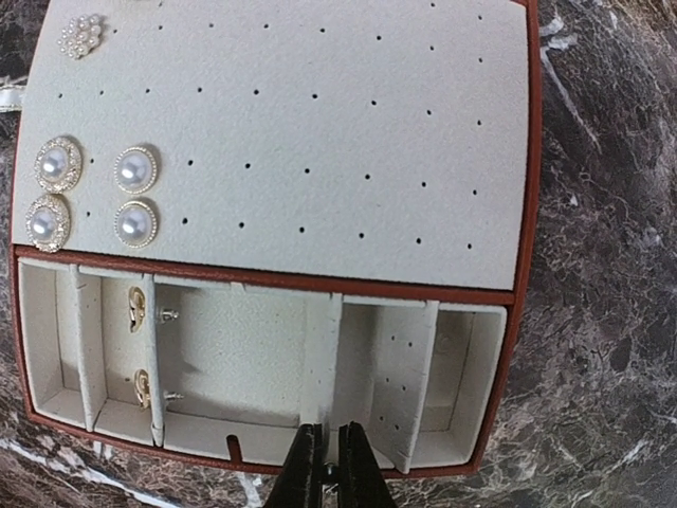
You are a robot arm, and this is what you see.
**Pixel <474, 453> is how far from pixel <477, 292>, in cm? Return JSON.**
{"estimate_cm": 5.5}

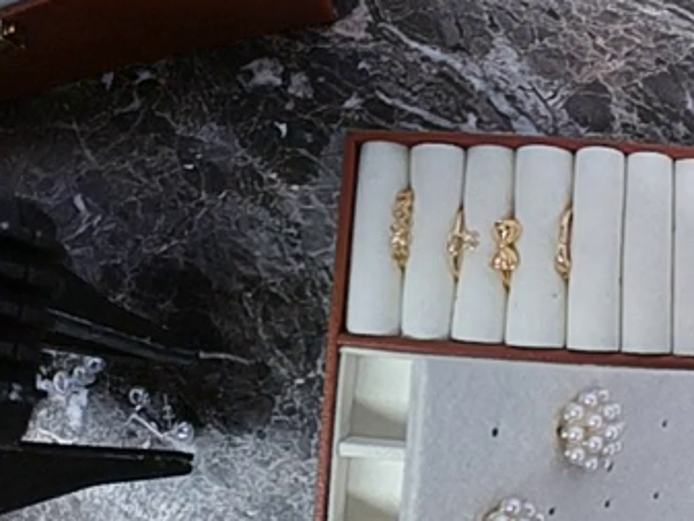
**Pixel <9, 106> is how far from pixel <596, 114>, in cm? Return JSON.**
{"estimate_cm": 22.5}

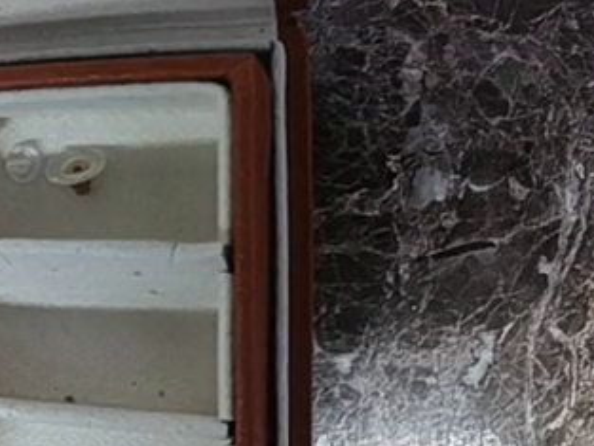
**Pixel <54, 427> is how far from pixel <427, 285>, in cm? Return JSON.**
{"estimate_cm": 10.3}

